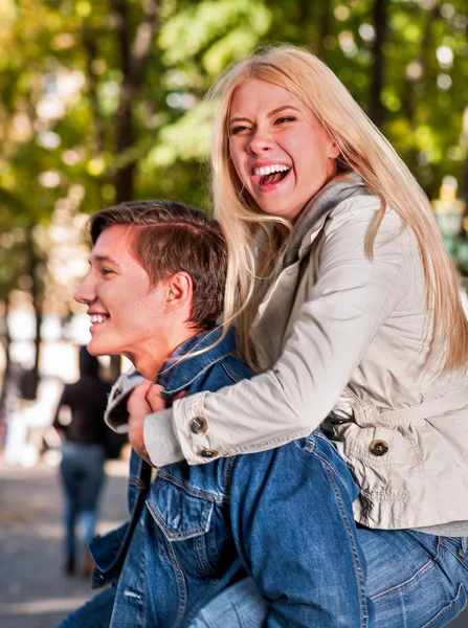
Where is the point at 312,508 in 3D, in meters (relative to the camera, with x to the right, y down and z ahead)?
(0.17, 0.42, 2.29)

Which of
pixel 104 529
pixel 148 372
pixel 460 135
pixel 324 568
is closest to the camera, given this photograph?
pixel 324 568

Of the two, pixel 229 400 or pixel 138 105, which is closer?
pixel 229 400

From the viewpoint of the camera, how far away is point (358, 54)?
46.6 ft

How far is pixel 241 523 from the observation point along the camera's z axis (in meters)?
2.35

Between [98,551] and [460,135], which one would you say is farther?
[460,135]

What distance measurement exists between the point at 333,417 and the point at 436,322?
1.15 feet

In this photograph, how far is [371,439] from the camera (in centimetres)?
255

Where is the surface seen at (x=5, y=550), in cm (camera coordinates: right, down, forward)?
(-260, 269, 1219)

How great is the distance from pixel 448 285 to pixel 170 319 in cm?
72

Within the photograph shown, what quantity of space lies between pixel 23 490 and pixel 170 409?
16.2m

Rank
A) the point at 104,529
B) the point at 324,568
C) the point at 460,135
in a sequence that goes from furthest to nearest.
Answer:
the point at 460,135
the point at 104,529
the point at 324,568

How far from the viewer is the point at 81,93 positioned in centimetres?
1792

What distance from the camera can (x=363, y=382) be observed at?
8.54 feet

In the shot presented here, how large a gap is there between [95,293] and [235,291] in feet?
1.20

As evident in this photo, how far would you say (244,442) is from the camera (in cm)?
232

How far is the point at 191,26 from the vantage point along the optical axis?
1228cm

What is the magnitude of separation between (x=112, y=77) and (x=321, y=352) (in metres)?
16.1

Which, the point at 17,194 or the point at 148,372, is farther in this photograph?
the point at 17,194

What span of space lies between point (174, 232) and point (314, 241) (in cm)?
36

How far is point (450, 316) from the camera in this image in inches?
107

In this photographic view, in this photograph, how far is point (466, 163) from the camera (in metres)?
13.2

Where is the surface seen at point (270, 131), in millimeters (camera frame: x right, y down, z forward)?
(98, -487, 2850)
